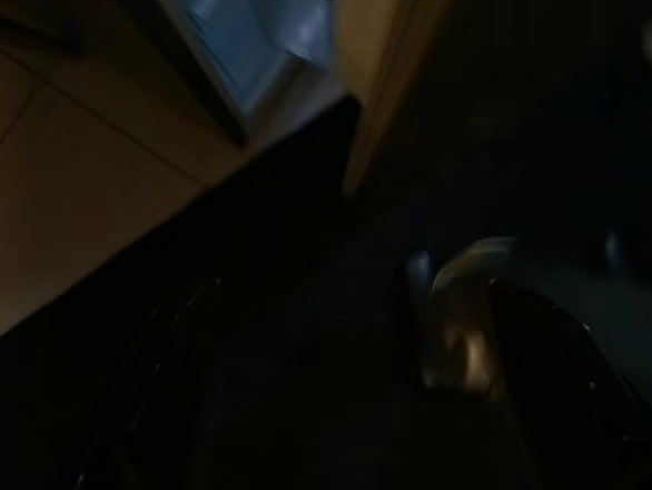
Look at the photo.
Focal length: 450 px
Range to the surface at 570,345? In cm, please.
7.8 centimeters
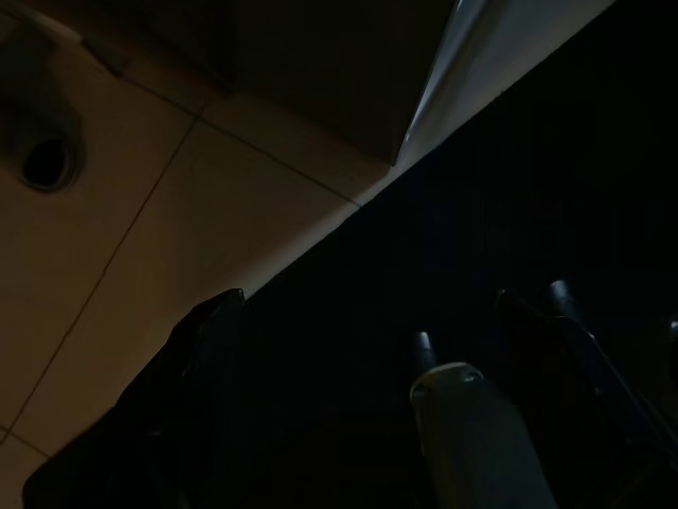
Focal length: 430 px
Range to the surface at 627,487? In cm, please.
6.4 centimeters
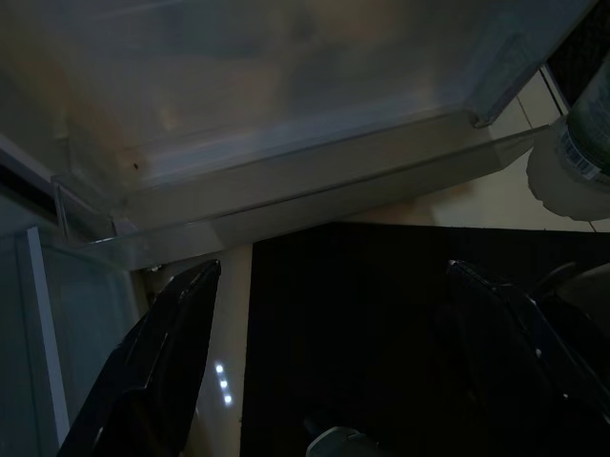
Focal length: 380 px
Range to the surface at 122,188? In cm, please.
37.4 centimeters
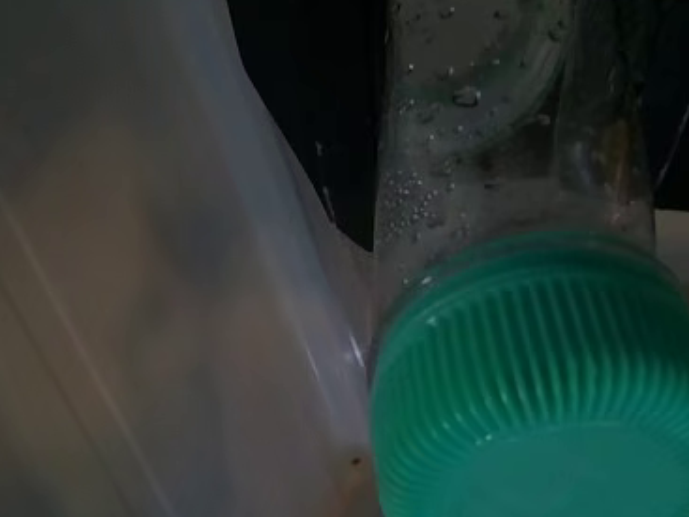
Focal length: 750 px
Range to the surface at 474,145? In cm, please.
6.7 centimeters
